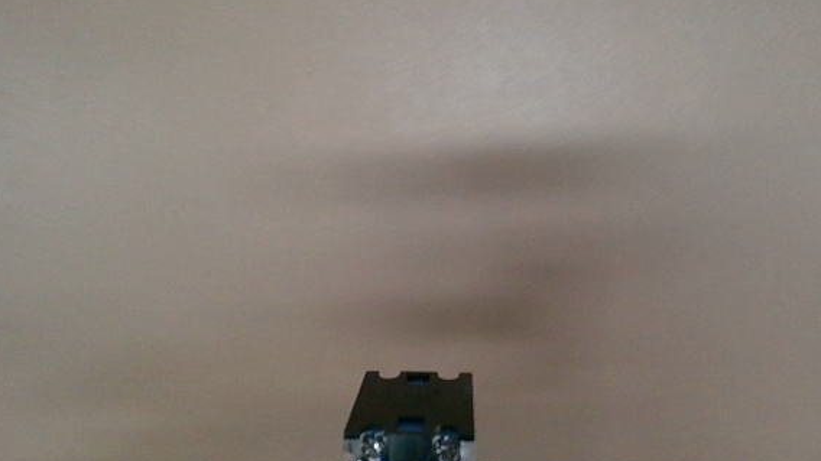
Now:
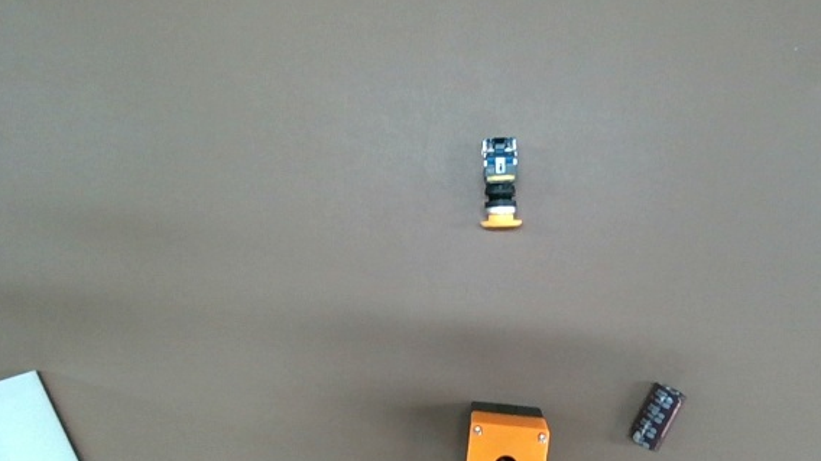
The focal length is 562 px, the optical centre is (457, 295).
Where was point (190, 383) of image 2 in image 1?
out of view
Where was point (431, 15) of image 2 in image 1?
[601, 49]
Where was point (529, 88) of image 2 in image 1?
[768, 136]
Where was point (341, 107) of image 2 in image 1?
[482, 211]
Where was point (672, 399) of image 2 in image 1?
out of view
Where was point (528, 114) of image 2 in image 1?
[767, 175]
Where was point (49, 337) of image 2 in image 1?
out of view
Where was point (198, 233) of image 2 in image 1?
[317, 400]
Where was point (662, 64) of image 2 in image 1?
out of view
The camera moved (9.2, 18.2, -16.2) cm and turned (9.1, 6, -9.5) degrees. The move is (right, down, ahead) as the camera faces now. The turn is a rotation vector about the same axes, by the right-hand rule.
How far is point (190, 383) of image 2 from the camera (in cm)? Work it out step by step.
Match in image 1: out of view, so can't triangulate
Estimated depth ≈ 57.4 cm
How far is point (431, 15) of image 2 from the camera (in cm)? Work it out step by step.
Match in image 1: (601, 49)
Lens distortion: small
Corrected for the turn = (601, 49) rotated by (-9.1, -6, 9.5) degrees = (563, 173)
Parallax in y = 173 - 15 = 158 px
Pixels from centre = 173 - 295 = -122 px
Depth = (focal length · move down - pixels from centre · move ahead) / parallax = (562 · 18.2 - (-122) · (-16.2)) / 158 = (10228.4 - 1976.4) / 158 = 8252 / 158 = 52.2 cm
